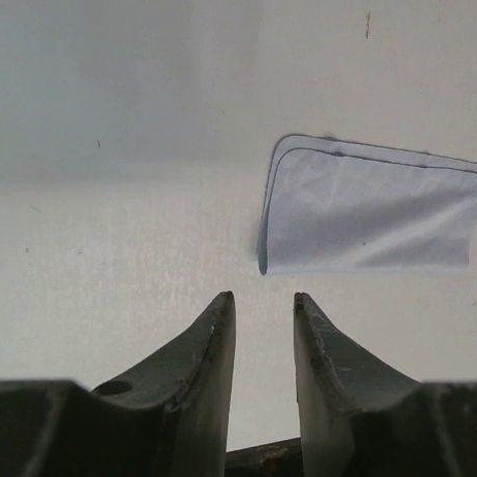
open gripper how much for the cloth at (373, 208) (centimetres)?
6.9 cm, roughly.

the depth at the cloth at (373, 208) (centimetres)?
Approximately 23.7 cm.

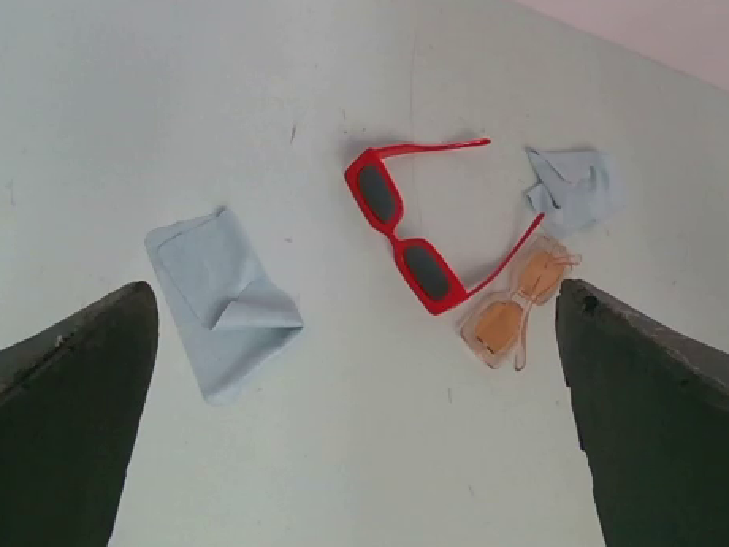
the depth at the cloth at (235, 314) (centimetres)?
Approximately 48.7 cm.

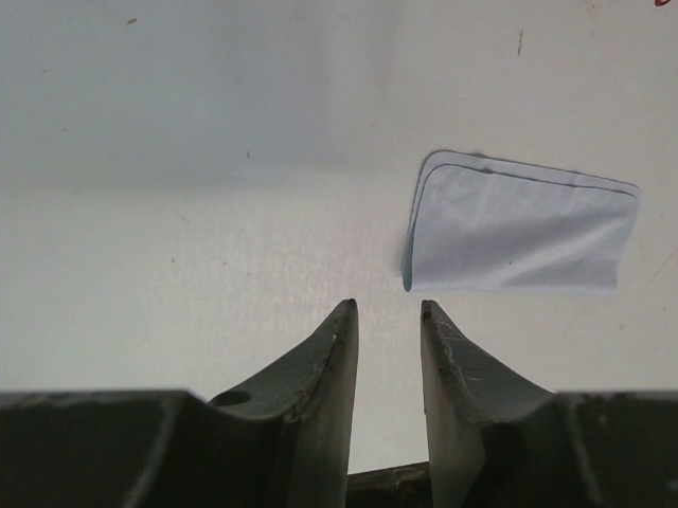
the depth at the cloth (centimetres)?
Approximately 23.8 cm.

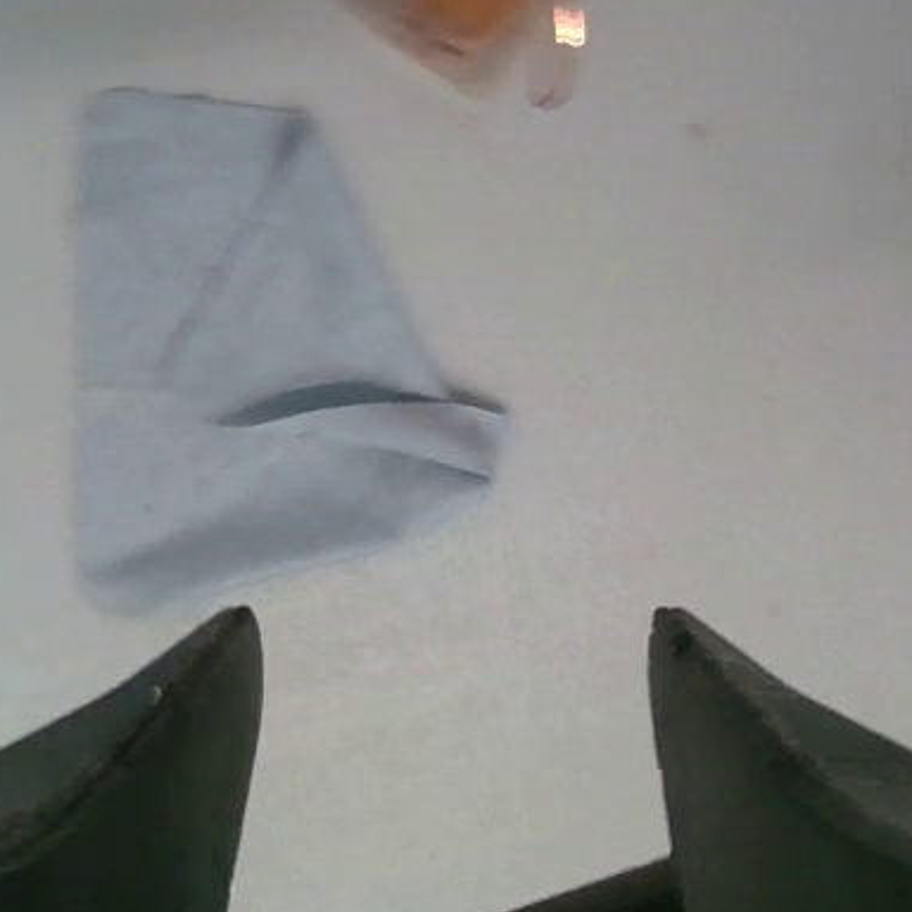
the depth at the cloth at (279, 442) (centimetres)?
Approximately 28.2 cm.

